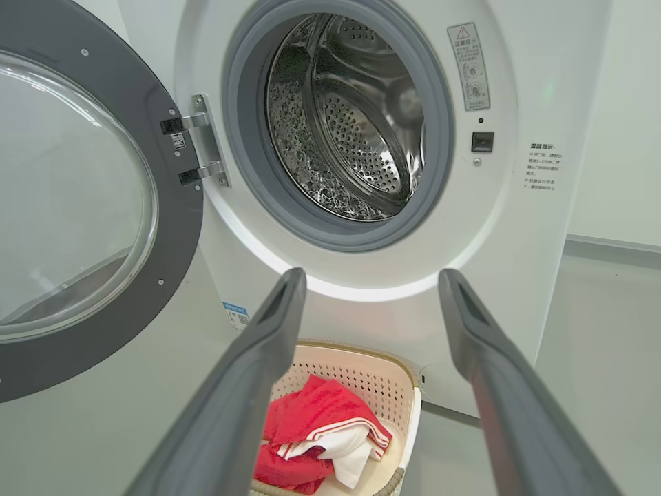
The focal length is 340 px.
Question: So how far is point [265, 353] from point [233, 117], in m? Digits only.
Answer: 0.45

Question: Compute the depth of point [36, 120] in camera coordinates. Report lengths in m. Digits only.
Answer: 0.33

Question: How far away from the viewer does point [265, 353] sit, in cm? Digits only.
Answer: 8

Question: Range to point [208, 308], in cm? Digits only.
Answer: 90

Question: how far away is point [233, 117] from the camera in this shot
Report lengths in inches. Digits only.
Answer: 18

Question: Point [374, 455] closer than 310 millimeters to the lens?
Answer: Nope

